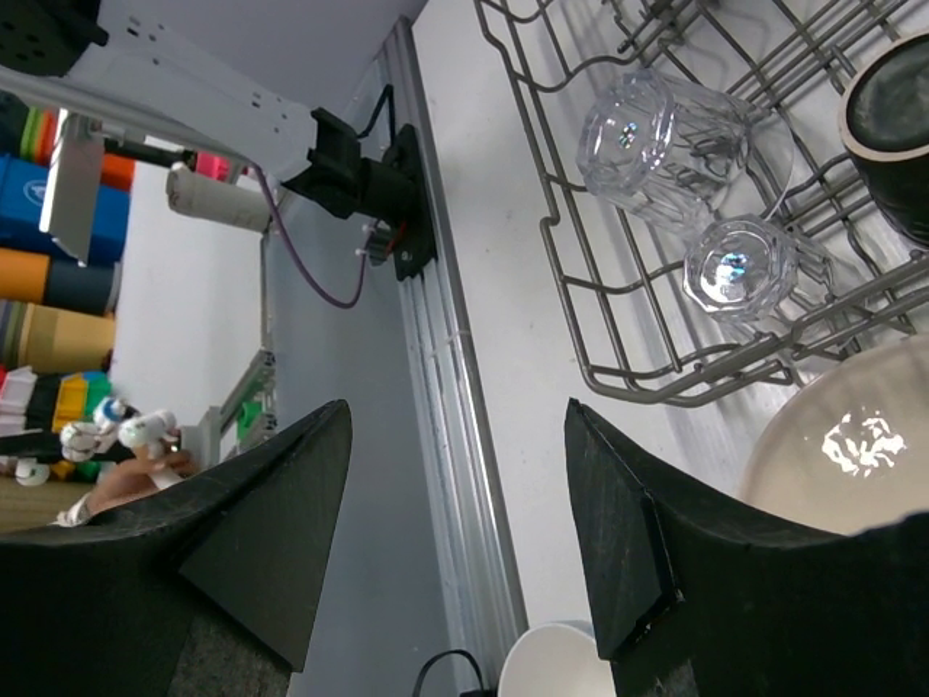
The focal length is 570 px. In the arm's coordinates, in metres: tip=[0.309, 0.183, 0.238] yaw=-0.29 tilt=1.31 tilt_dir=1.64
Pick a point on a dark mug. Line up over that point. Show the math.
Dark mug: pixel (886, 102)
Going straight down, the gripper lands at: (824, 453)
Error right in the picture ≈ 0.071 m
Error up in the picture ≈ 0.120 m
Picture right, in the arm's axes = (cos(yaw), sin(yaw)) = (cos(-0.29), sin(-0.29)) = (0.958, -0.286)
Picture up, in the arm's axes = (-sin(yaw), cos(yaw)) = (0.286, 0.958)
Move = error right × picture right + error up × picture up = 0.071 × (0.958, -0.286) + 0.120 × (0.286, 0.958) = (0.102, 0.095) m
New position = tip + move = (0.309, 0.183) + (0.102, 0.095) = (0.411, 0.278) m
Length of the move = √(0.102² + 0.095²) = 0.139 m
Already lined up (within 0.02 m)? 0.139 ≥ 0.02, so no
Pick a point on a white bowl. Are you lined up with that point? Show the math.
White bowl: pixel (553, 661)
Going straight down, the gripper lands at: (824, 453)
Error right in the picture ≈ -0.159 m
Error up in the picture ≈ -0.119 m
Picture right, in the arm's axes = (cos(yaw), sin(yaw)) = (cos(-0.29), sin(-0.29)) = (0.958, -0.286)
Picture up, in the arm's axes = (-sin(yaw), cos(yaw)) = (0.286, 0.958)
Move = error right × picture right + error up × picture up = -0.159 × (0.958, -0.286) + (-0.119) × (0.286, 0.958) = (-0.186, -0.069) m
New position = tip + move = (0.309, 0.183) + (-0.186, -0.069) = (0.123, 0.114) m
Length of the move = √((-0.186)² + (-0.069)²) = 0.198 m
Lined up (within 0.02 m)? 0.198 ≥ 0.02, so no
